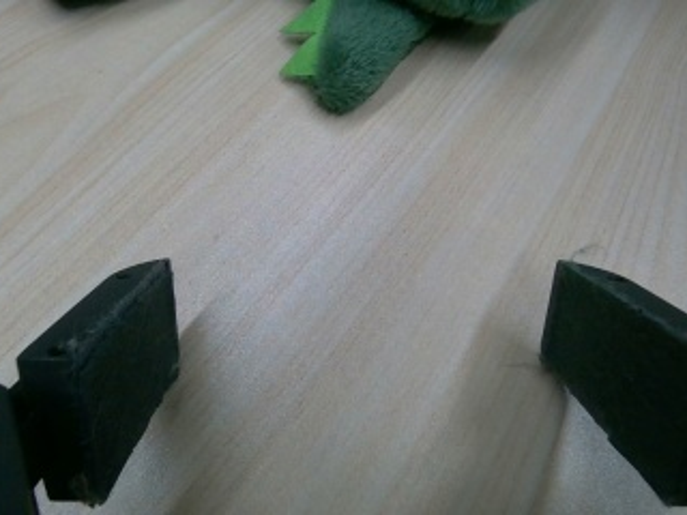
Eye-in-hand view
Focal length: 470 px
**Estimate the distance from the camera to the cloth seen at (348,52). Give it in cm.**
13.1 centimeters.

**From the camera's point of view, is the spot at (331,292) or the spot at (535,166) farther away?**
The spot at (535,166).

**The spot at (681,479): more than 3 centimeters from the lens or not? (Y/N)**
Y.

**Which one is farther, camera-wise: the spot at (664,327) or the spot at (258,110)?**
The spot at (258,110).

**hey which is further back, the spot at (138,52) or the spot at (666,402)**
The spot at (138,52).

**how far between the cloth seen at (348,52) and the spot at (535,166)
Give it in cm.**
6.1 centimeters.

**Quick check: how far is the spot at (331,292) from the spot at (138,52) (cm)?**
10.4 centimeters.

